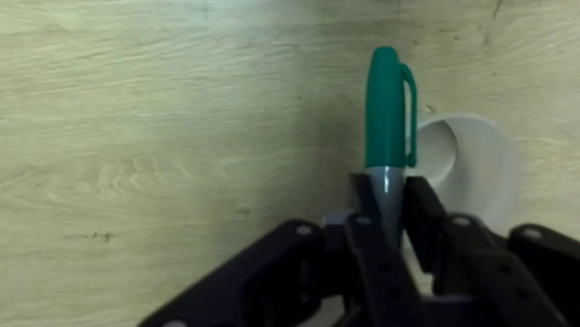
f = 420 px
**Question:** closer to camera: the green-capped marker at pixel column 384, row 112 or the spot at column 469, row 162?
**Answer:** green-capped marker at pixel column 384, row 112

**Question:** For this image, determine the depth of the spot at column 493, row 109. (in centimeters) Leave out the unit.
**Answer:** 38.3

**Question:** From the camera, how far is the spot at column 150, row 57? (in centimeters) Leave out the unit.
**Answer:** 34.4

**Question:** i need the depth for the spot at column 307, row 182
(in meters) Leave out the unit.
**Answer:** 0.392

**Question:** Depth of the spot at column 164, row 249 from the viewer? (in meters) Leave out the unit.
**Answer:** 0.401

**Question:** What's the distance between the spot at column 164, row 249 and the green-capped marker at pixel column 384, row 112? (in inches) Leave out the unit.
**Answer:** 11.8

